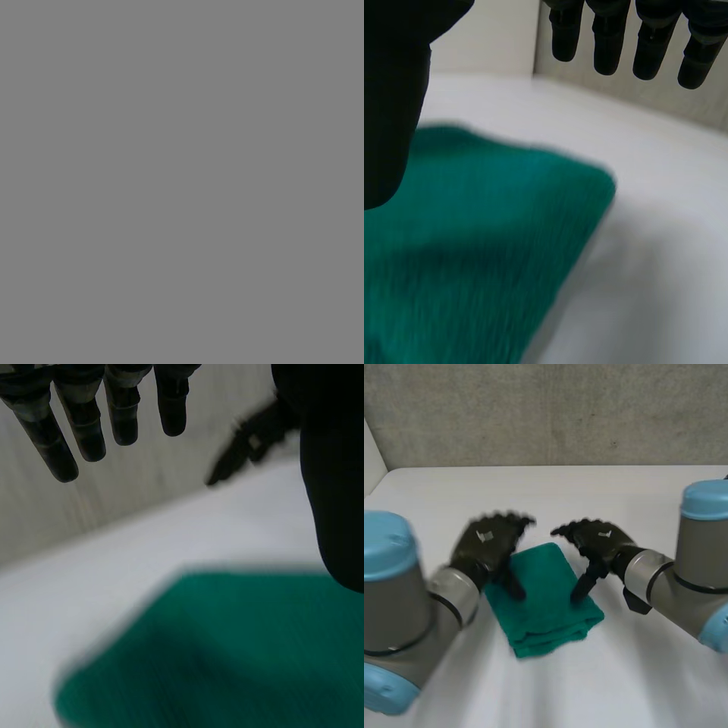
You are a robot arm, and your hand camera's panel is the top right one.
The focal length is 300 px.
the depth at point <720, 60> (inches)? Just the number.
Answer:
21.8
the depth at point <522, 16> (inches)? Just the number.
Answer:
31.7
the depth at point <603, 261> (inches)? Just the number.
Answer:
8.3
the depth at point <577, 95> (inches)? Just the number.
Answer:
27.8
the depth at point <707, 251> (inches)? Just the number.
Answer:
9.2
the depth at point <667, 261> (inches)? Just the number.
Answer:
8.6
